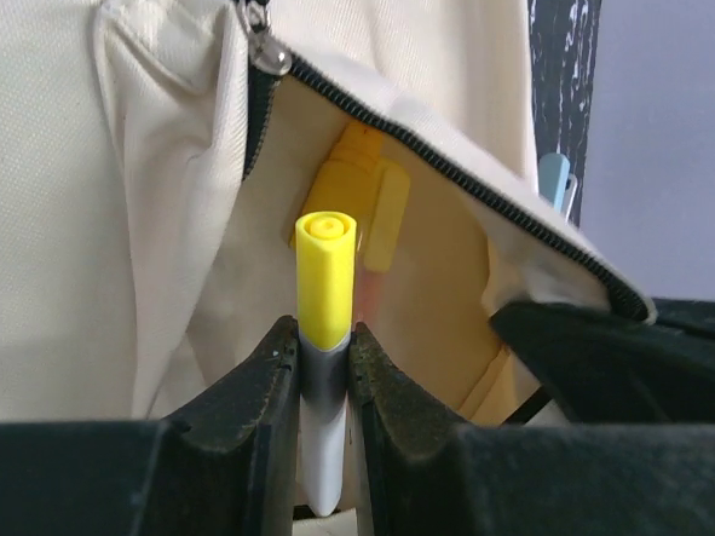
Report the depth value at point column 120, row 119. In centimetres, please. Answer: 13.4 centimetres
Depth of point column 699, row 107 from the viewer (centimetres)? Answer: 63.6 centimetres
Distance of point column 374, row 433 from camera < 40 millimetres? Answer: no
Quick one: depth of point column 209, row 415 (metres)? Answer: 0.079 metres
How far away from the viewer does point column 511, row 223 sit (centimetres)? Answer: 13.8 centimetres
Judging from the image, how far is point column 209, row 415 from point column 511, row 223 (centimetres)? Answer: 9.3 centimetres
